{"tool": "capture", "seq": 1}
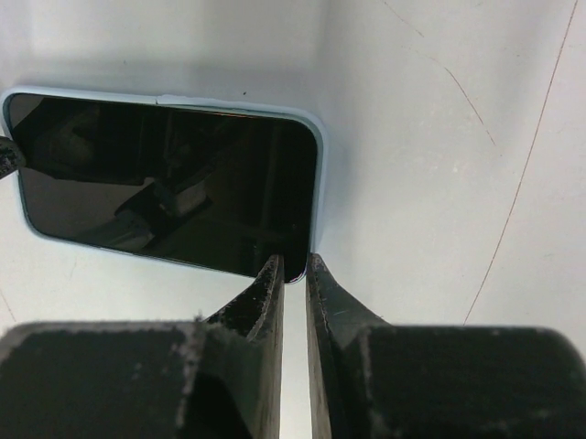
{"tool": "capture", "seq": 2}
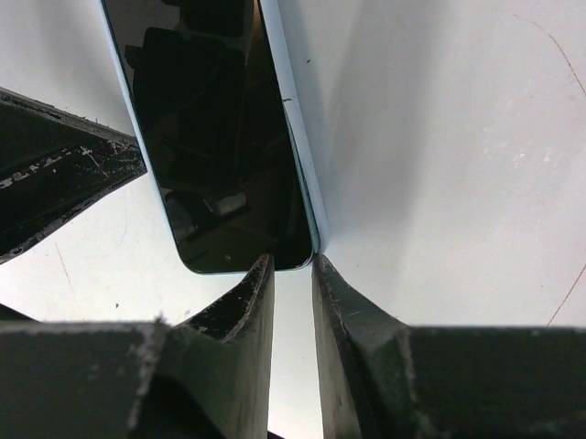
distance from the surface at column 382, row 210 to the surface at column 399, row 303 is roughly 1.7 in
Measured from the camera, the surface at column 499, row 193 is 5.1 in away.
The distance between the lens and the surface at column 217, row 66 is 5.4 in.
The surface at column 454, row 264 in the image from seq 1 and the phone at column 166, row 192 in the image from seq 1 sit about 5.2 in from each other.
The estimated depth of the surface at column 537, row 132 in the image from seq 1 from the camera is 5.3 in.
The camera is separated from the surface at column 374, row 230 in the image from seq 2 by 5.9 in.
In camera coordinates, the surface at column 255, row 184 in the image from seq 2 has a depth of 5.8 in.
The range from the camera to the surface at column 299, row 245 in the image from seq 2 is 5.9 in.
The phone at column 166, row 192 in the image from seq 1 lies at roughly 6.3 in from the camera.
